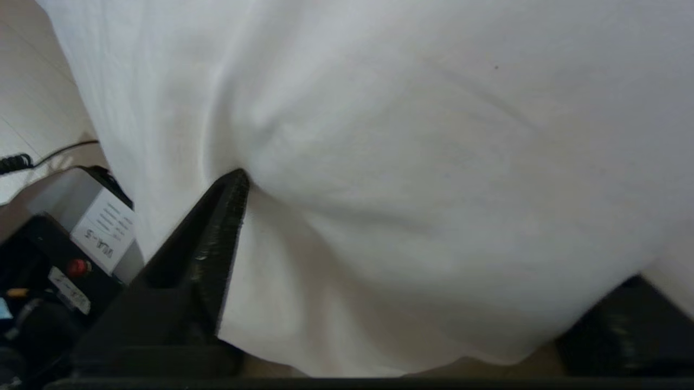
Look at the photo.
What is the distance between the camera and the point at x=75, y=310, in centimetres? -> 56.9
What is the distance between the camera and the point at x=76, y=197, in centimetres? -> 58.5
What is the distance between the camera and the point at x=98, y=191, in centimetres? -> 57.7
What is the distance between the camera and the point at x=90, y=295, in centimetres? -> 56.4
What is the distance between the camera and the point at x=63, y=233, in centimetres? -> 58.2
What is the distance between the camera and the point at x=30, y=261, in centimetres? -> 58.4
